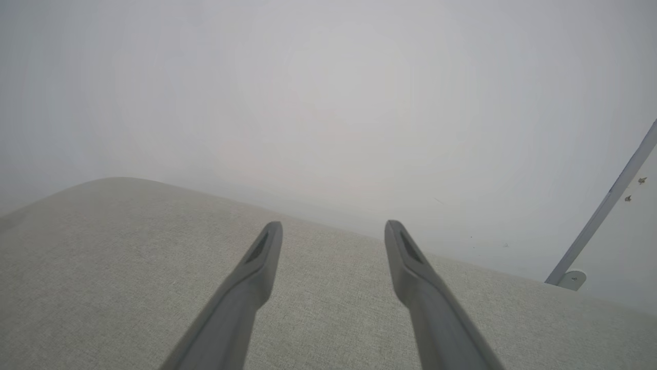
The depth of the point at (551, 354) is 25cm.
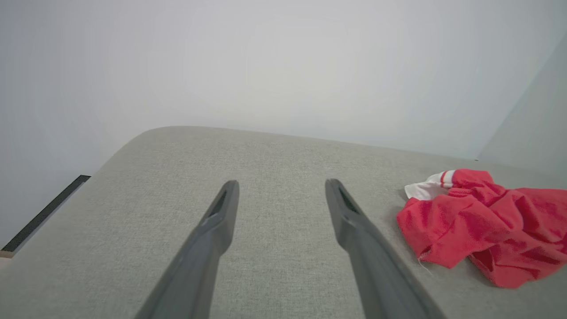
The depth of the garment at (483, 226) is 21cm.
